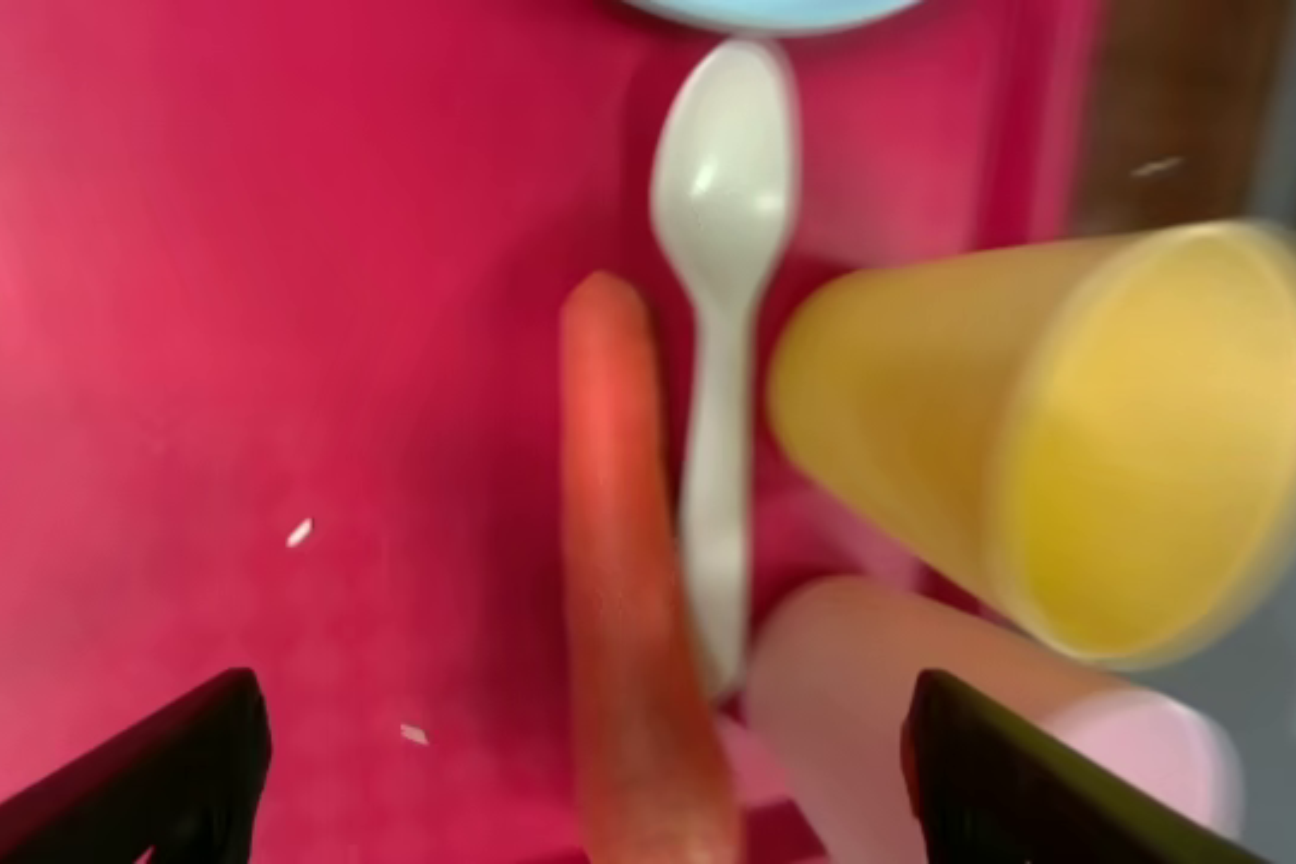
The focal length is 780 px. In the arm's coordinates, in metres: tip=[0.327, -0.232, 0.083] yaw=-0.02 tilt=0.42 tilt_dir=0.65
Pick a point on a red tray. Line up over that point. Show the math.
Red tray: at (217, 226)
Spot straight below the gripper: (461, 506)
Error right in the picture ≈ -0.046 m
Error up in the picture ≈ 0.061 m
Picture right, in the arm's axes = (cos(yaw), sin(yaw)) = (cos(-0.02), sin(-0.02)) = (1.000, -0.020)
Picture up, in the arm's axes = (-sin(yaw), cos(yaw)) = (0.020, 1.000)
Move = error right · picture right + error up · picture up = -0.046 · (1.000, -0.020) + 0.061 · (0.020, 1.000) = (-0.045, 0.062) m
Goal = tip + move = (0.327, -0.232) + (-0.045, 0.062) = (0.282, -0.170) m
Length of the move = √((-0.045)² + 0.062²) = 0.077 m
Lined up before moving (within 0.02 m)? 0.077 ≥ 0.02, so no
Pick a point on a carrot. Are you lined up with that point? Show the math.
Carrot: at (658, 814)
Spot straight below the gripper: (461, 506)
Error right in the picture ≈ 0.036 m
Error up in the picture ≈ -0.063 m
Picture right, in the arm's axes = (cos(yaw), sin(yaw)) = (cos(-0.02), sin(-0.02)) = (1.000, -0.020)
Picture up, in the arm's axes = (-sin(yaw), cos(yaw)) = (0.020, 1.000)
Move = error right · picture right + error up · picture up = 0.036 · (1.000, -0.020) + (-0.063) · (0.020, 1.000) = (0.035, -0.064) m
Goal = tip + move = (0.327, -0.232) + (0.035, -0.064) = (0.362, -0.296) m
Length of the move = √(0.035² + (-0.064)²) = 0.073 m
Lined up (within 0.02 m)? 0.073 ≥ 0.02, so no
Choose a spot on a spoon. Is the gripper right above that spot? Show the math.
Spoon: at (723, 178)
Spot straight below the gripper: (461, 506)
Error right in the picture ≈ 0.058 m
Error up in the picture ≈ 0.073 m
Picture right, in the arm's axes = (cos(yaw), sin(yaw)) = (cos(-0.02), sin(-0.02)) = (1.000, -0.020)
Picture up, in the arm's axes = (-sin(yaw), cos(yaw)) = (0.020, 1.000)
Move = error right · picture right + error up · picture up = 0.058 · (1.000, -0.020) + 0.073 · (0.020, 1.000) = (0.059, 0.072) m
Goal = tip + move = (0.327, -0.232) + (0.059, 0.072) = (0.386, -0.160) m
Length of the move = √(0.059² + 0.072²) = 0.093 m
Lined up (within 0.02 m)? 0.093 ≥ 0.02, so no
